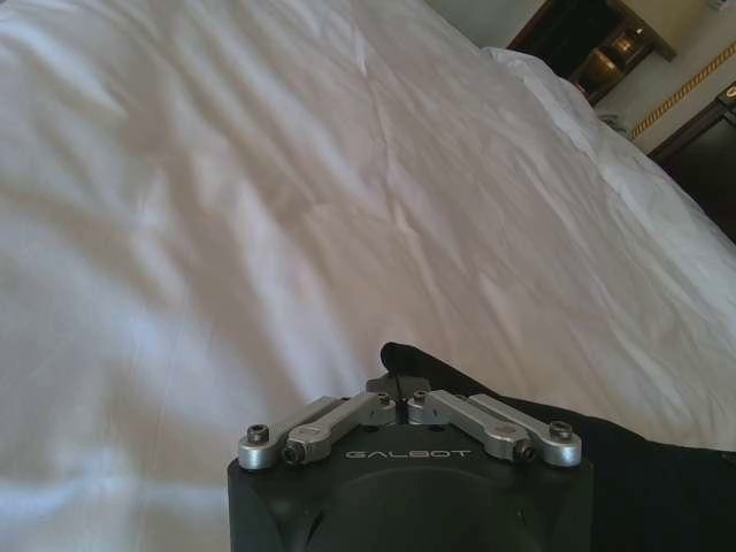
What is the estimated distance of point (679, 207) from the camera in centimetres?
111.5

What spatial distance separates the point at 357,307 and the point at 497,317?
0.543 feet

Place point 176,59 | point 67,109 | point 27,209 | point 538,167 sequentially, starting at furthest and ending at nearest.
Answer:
point 538,167 > point 176,59 > point 67,109 > point 27,209

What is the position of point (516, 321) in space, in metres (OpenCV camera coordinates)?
(0.130, 0.034, 0.406)

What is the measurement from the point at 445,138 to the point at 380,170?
23.3cm

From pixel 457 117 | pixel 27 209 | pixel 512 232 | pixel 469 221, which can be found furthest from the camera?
pixel 457 117

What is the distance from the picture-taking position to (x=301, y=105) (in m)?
0.415

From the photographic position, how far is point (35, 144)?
220 mm

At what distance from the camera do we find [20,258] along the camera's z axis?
0.598 feet

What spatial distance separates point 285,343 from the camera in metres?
0.233

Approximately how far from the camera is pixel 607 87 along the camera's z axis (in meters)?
2.393

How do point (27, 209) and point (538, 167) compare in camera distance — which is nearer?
point (27, 209)

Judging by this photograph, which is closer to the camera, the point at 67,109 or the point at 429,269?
the point at 67,109

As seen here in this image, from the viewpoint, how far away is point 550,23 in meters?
3.205

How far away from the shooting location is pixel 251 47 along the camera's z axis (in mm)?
434

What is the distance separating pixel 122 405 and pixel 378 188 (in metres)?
0.281

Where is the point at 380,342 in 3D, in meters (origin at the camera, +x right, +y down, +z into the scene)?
(0.005, 0.034, 0.263)

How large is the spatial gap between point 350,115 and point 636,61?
2.582 metres

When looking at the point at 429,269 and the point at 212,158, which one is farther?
the point at 429,269

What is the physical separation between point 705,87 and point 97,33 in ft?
8.450

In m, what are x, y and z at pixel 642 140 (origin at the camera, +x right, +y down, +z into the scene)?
(1.355, -0.712, 2.249)

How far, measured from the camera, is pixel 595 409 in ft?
1.277

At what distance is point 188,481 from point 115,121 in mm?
209
